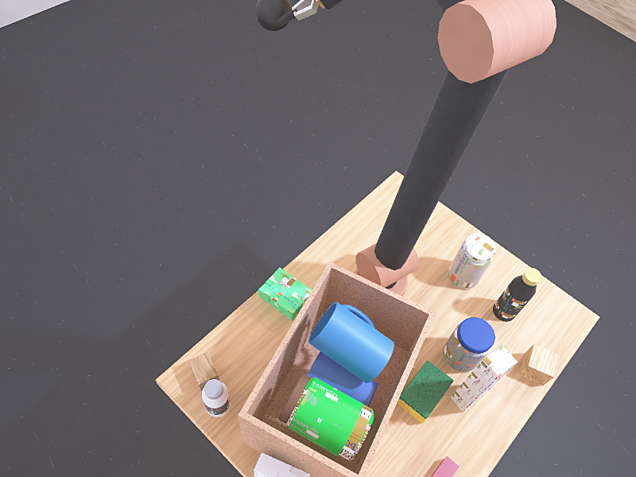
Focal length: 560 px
Operator: Compared with the bottle @ (216,398), is the spot at (115,166) closer to the camera? True or false?
Robot: false
Operator: The box @ (285,293) is less than 2 m from camera, true? True or false?
Robot: true
Operator: Between the jar @ (471,261) and the spot at (322,396), which is further from where the shot was taken? Reply in plain English.
Robot: The jar @ (471,261) is the farther one.
Operator: What distance is the block @ (203,370) from the camera at? Reply in plain English.
Robot: Roughly 0.984 m.
Operator: From where this photo was taken, how far away is the spot at (545,61)? Reply in plain English.
Robot: That's 2.580 m.
Operator: How distant is the spot at (322,396) from the jar @ (471,261)? Reply in plain English.
Robot: My estimate is 0.415 m.
Operator: Report the depth value at the spot at (290,183). Reply in plain English.
Robot: The camera is 2.087 m from the spot at (290,183).
Operator: Who's closer to the camera, the spot at (323,304) or the spot at (209,400)? Reply in plain English.
Robot: The spot at (209,400) is the nearer one.
